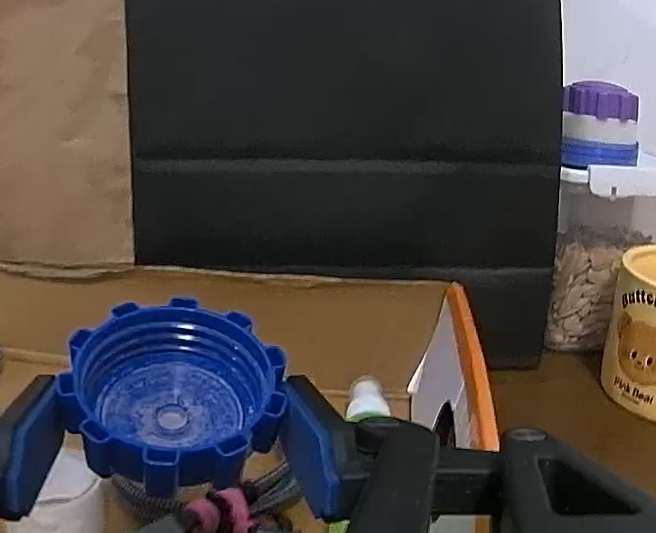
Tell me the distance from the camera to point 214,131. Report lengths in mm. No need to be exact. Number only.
377
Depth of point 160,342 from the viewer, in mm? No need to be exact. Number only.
154
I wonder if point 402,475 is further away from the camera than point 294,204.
No
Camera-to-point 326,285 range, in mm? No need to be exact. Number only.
360
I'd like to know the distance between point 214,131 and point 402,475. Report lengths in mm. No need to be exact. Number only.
317
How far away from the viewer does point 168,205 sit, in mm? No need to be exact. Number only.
387
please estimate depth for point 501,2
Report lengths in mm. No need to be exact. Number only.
353
